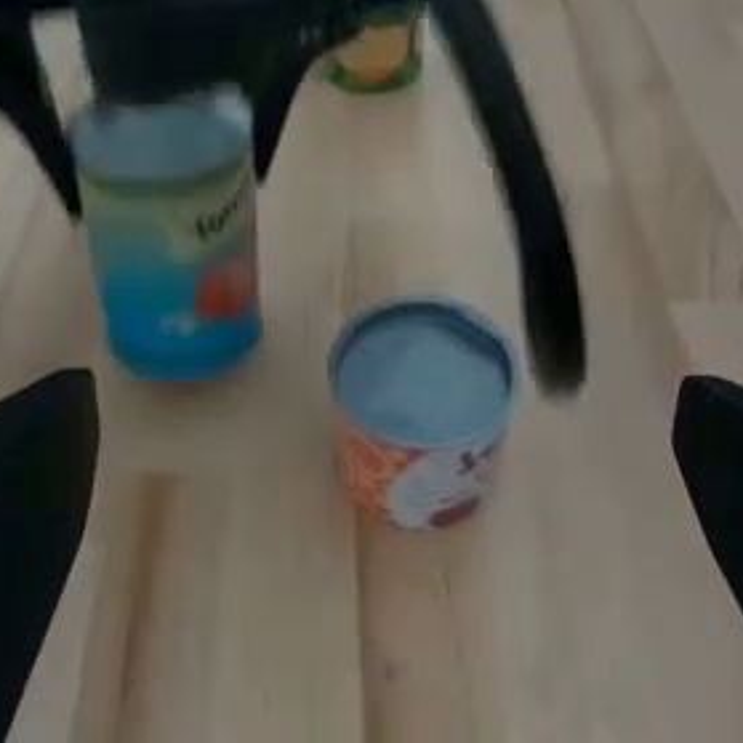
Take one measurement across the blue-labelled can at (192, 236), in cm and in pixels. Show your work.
Physical size ~ 6.0 cm
Endpoints: (90, 250), (257, 228)
Size in pixels = sqrt((257 - 90)**2 + (250 - 228)**2) = 168 px
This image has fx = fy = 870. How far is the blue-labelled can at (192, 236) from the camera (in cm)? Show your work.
Distance from the camera = focal length * physical size / size in pixels = 870 * 6.0 / 168 = 31.1 cm
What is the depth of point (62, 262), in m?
0.42
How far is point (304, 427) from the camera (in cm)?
35.0
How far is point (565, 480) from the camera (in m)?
0.33
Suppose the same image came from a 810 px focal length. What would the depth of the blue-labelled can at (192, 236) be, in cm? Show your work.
Distance from the camera = focal length * physical size / size in pixels = 810 * 6.0 / 168 = 28.9 cm
